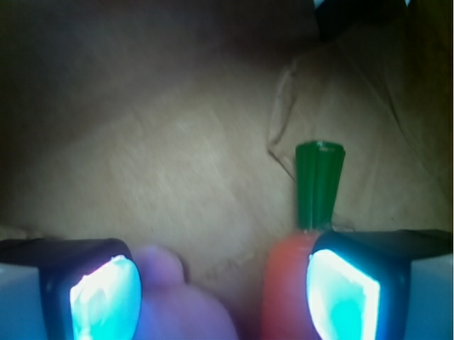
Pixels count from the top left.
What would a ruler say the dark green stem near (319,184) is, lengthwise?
I'd say 0.035 m.

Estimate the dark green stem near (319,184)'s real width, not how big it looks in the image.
Approximately 0.017 m.

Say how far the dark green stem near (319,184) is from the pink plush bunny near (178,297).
Roughly 0.069 m.

